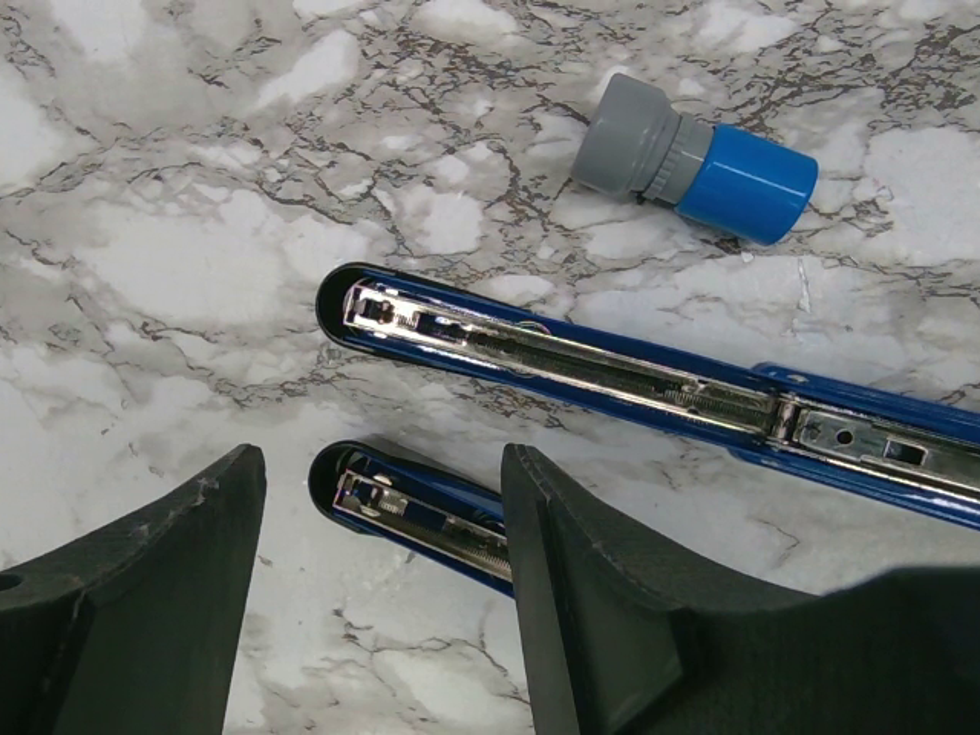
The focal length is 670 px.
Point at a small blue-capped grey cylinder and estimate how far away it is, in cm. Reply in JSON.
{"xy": [734, 179], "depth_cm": 18.5}
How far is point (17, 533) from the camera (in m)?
0.265
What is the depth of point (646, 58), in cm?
21.2
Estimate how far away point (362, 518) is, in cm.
21.0
